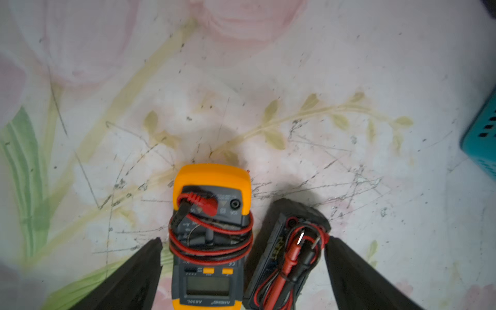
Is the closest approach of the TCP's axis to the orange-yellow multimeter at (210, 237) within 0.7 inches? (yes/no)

No.

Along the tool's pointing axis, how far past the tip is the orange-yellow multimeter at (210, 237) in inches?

1.4 inches.

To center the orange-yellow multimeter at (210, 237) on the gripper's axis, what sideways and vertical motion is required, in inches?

1.1 inches left and 1.4 inches down.

